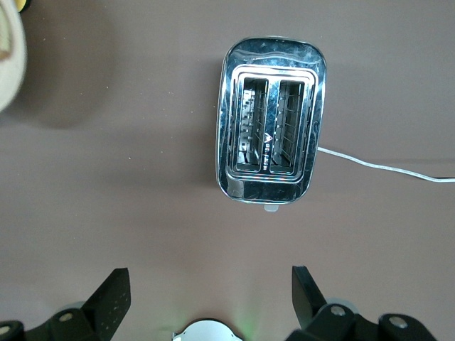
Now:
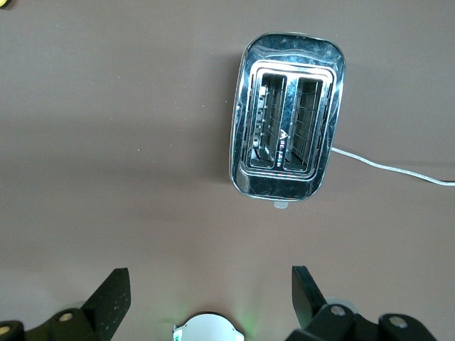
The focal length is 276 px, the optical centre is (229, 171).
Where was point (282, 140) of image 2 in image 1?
[267, 143]
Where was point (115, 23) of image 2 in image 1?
[101, 33]
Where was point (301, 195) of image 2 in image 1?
[289, 198]
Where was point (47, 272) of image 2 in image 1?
[44, 283]
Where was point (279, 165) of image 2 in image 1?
[265, 168]
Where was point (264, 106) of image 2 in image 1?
[251, 110]
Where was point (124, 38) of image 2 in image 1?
[111, 48]
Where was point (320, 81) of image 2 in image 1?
[302, 83]
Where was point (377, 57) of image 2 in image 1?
[363, 56]
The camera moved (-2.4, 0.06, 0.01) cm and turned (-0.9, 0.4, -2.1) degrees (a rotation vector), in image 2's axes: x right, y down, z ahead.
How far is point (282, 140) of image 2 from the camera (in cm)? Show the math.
In image 1: (267, 143)
Lens distortion: small
Corrected for the turn = (267, 143) rotated by (0.9, -0.4, 2.1) degrees = (266, 140)
Parallax in x = 266 - 282 = -16 px
Pixels from centre = 266 - 229 = 37 px
Depth = (focal length * move right - pixels from centre * move ahead) / parallax = (276 * (-2.4) - 37 * 0.01) / (-16) = (-662.4 - 0.37) / (-16) = -662.77 / (-16) = 41.4 cm
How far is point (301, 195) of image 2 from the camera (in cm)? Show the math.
In image 1: (289, 198)
Lens distortion: small
Corrected for the turn = (289, 198) rotated by (0.9, -0.4, 2.1) degrees = (286, 196)
Parallax in x = 286 - 301 = -15 px
Pixels from centre = 286 - 229 = 57 px
Depth = (focal length * move right - pixels from centre * move ahead) / parallax = (276 * (-2.4) - 57 * 0.01) / (-15) = (-662.4 - 0.57) / (-15) = -662.97 / (-15) = 44.2 cm
